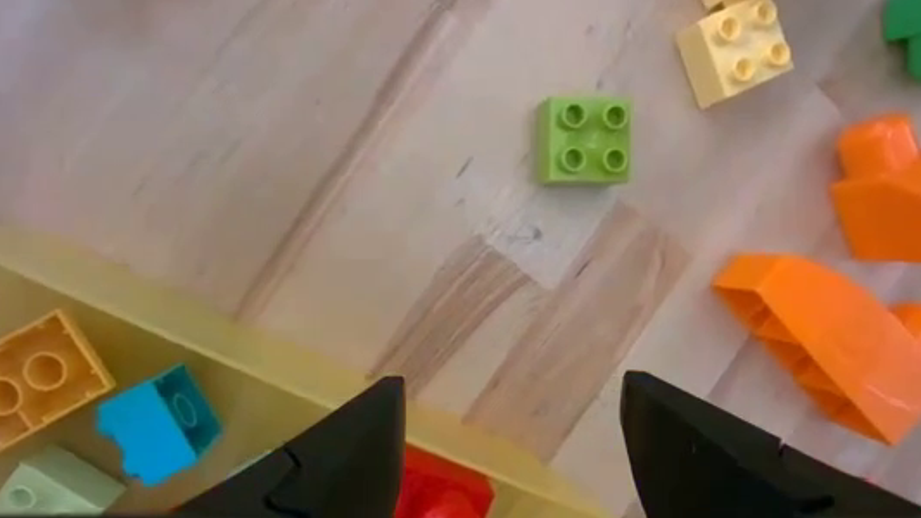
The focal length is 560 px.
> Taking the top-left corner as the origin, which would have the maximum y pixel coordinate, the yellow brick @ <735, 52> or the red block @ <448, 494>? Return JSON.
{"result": "the red block"}
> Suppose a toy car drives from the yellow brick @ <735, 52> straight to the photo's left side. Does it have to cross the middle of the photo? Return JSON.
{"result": "yes"}
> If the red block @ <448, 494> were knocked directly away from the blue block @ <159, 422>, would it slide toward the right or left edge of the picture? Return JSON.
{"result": "right"}
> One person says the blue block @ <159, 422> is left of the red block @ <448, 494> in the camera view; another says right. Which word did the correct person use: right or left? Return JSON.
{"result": "left"}
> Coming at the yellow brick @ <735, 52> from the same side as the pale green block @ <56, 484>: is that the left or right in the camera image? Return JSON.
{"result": "left"}
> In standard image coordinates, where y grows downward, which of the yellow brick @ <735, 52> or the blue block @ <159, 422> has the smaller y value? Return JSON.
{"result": "the yellow brick"}
